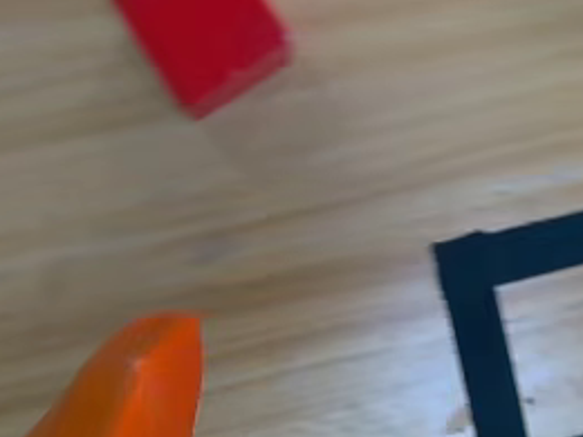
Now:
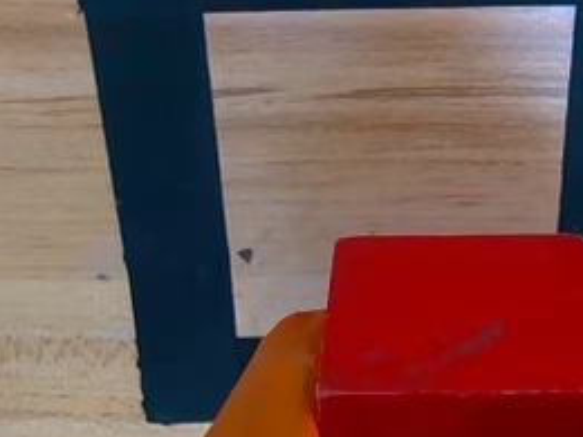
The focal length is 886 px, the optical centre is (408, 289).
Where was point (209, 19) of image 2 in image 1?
[497, 289]
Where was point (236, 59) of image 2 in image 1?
[512, 305]
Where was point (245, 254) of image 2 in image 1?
[530, 400]
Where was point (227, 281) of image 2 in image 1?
[523, 418]
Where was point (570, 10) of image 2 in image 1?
out of view
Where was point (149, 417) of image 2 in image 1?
out of view
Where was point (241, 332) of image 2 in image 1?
out of view
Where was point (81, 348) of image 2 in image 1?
out of view
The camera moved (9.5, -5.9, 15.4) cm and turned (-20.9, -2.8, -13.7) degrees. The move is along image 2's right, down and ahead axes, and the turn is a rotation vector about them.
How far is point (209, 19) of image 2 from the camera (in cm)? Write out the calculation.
In image 1: (497, 289)
Lens distortion: small
With the camera's turn undone = (497, 289) rotated by (20.9, 2.8, 13.7) degrees = (586, -18)
Disparity in x = 586 − 209 = 377 px
Pixels from centre = 586 − 408 = 178 px
Depth = (focal length × move right − pixels from centre × move ahead) ÷ disparity = (886 × 9.5 − 178 × 15.4) ÷ 377 = (8417 − 2741.2) ÷ 377 = 5675.8 ÷ 377 = 15.1 cm
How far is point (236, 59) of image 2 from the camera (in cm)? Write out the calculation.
In image 1: (512, 305)
Lens distortion: small
With the camera's turn undone = (512, 305) rotated by (20.9, 2.8, 13.7) degrees = (597, 3)
Disparity in x = 597 − 236 = 361 px
Pixels from centre = 597 − 408 = 189 px
Depth = (focal length × move right − pixels from centre × move ahead) ÷ disparity = (886 × 9.5 − 189 × 15.4) ÷ 361 = (8417 − 2910.6) ÷ 361 = 5506.4 ÷ 361 = 15.3 cm
